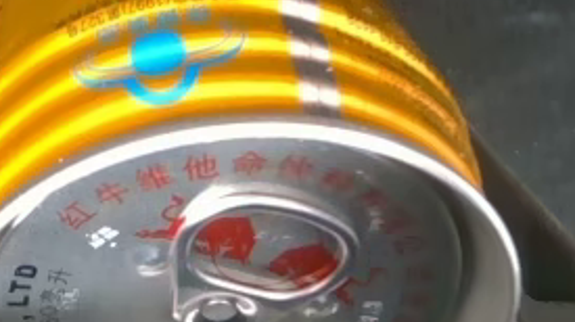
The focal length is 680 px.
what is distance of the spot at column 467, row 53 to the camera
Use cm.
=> 15.1cm.
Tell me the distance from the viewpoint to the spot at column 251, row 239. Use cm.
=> 7.6cm.
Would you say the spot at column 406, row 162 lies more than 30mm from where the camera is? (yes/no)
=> Yes.
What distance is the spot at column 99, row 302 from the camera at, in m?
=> 0.075m.
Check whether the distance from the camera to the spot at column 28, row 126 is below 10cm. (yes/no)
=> Yes.
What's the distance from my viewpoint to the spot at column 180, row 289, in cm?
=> 7.7cm.
